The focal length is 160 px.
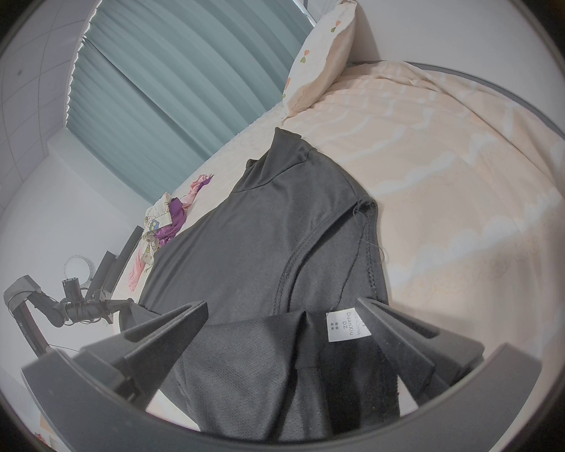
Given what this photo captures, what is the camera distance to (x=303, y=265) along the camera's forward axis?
0.420 feet

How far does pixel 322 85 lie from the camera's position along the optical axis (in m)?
0.36

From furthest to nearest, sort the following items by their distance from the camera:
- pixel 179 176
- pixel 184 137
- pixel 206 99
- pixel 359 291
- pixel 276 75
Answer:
pixel 179 176 → pixel 184 137 → pixel 206 99 → pixel 276 75 → pixel 359 291

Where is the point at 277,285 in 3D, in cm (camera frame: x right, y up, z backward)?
(-0.4, -5.0, -13.1)

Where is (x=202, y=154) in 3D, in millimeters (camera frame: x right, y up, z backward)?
(-913, 814, -1623)

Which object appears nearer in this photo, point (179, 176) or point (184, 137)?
point (184, 137)

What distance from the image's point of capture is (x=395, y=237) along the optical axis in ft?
0.33

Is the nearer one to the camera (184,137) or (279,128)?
(279,128)

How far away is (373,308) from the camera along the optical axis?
0.07 meters

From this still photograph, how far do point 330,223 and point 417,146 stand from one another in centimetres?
12.8

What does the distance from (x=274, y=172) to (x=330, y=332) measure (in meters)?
0.23

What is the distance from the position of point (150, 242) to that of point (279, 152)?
55.6 cm

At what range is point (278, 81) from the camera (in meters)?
1.06

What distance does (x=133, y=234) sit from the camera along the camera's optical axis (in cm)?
201.5

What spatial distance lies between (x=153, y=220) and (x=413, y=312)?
0.63 meters

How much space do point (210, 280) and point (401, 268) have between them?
0.21 m

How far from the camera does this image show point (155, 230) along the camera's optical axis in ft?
1.48

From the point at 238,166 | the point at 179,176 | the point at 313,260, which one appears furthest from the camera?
the point at 179,176

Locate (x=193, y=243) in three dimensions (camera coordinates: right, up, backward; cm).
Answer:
(-18.2, -3.6, -30.1)

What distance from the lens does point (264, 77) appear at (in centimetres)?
102.8

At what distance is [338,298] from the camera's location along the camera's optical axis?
97 mm

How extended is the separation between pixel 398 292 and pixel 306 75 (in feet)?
1.73

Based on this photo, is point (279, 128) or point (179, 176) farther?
point (179, 176)
